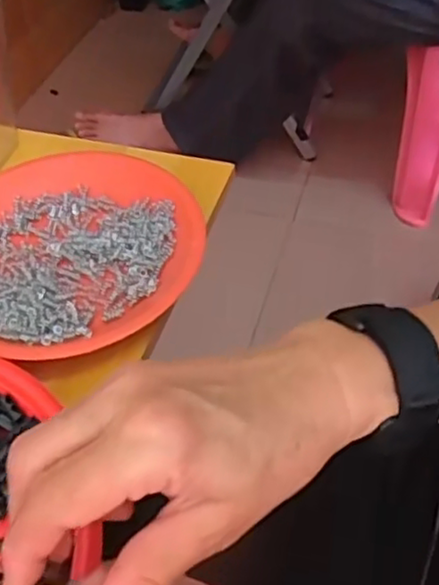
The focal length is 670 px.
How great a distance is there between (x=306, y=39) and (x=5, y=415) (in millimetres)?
855

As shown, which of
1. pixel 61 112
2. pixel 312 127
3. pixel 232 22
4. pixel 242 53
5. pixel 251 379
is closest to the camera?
pixel 251 379

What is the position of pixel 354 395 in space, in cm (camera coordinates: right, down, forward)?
(5.1, 3.9, 27.0)

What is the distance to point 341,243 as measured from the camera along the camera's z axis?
3.923 ft

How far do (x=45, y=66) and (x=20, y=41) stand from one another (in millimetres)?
133

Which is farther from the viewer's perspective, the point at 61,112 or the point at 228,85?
the point at 61,112

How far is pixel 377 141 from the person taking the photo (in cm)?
137.8

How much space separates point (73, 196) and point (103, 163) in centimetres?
3.5

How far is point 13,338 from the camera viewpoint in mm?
413

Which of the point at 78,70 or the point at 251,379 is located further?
the point at 78,70

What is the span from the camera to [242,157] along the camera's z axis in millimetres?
1311

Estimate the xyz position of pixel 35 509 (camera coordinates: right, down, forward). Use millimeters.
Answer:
(-63, 74, 231)

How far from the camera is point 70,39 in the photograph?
169.6 centimetres

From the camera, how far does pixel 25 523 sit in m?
0.233

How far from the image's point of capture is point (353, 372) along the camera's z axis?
10.73 inches

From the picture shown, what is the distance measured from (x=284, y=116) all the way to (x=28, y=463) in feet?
3.514

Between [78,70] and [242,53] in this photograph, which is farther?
[78,70]

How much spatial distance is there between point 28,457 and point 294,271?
36.65 inches

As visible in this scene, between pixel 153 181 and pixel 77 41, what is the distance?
141.6cm

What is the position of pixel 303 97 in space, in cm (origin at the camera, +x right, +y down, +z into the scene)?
(14.9, -34.8, 118.0)

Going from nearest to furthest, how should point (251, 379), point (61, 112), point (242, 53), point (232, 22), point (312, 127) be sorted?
point (251, 379) < point (242, 53) < point (232, 22) < point (312, 127) < point (61, 112)

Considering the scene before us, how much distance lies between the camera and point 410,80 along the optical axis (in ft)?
3.733

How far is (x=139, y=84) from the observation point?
198.0 centimetres
